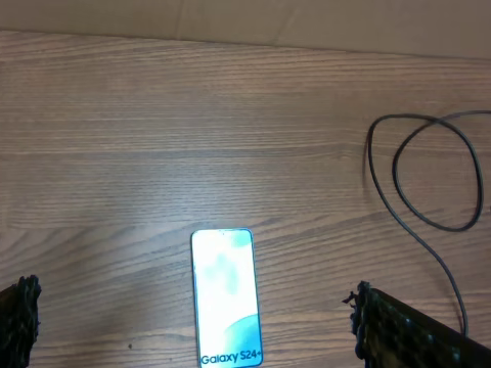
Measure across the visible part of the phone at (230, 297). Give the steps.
Actual size ≈ 7.6 cm
Edges: (195, 300), (258, 296)
Size in pixels = √((258 − 195)² + (300 − 296)²) = 63 px
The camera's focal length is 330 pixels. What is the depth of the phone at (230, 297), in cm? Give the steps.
Distance = focal length × actual size / size in pixels = 330 × 7.6 / 63 = 39.8 cm
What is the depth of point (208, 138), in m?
0.436
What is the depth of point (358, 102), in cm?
49.6
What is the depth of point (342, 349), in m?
0.410
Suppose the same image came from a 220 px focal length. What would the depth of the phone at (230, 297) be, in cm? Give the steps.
Distance = focal length × actual size / size in pixels = 220 × 7.6 / 63 = 26.5 cm
